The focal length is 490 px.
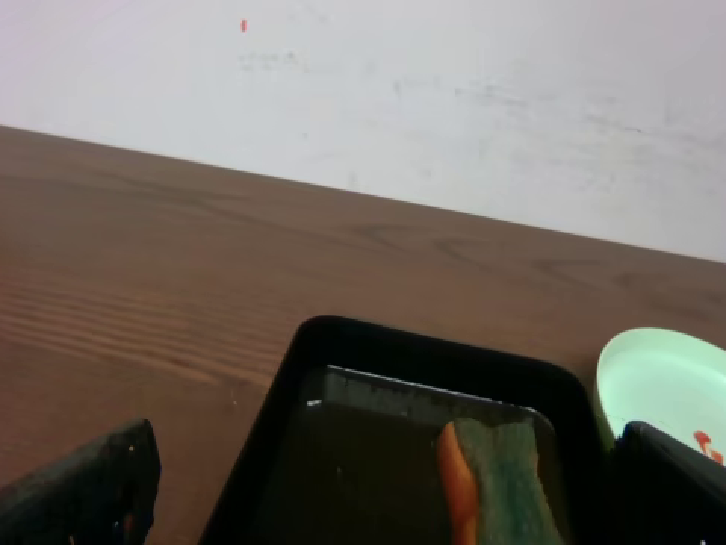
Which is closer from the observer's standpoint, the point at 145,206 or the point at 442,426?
the point at 442,426

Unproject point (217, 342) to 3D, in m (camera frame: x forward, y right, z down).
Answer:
(0.351, -0.102, 0.049)

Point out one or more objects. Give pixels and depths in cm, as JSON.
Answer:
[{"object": "sponge", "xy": [505, 477], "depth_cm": 24.6}]

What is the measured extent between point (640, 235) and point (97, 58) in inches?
26.17

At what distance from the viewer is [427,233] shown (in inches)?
21.35

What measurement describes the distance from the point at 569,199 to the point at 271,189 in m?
0.352

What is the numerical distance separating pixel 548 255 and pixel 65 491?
53.8 cm

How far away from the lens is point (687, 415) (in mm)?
317

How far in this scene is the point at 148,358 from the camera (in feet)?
1.080

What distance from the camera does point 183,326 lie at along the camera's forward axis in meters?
0.360

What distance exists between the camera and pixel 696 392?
1.094 feet

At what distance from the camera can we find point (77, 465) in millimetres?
75

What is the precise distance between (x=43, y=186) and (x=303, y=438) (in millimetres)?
401

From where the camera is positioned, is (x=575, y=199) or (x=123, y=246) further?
(x=575, y=199)

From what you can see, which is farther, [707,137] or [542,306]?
[707,137]

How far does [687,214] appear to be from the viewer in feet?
1.864

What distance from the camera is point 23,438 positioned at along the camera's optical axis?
26.8 centimetres

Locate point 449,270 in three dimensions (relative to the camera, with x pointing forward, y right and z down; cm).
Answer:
(48.1, 8.6, -0.2)
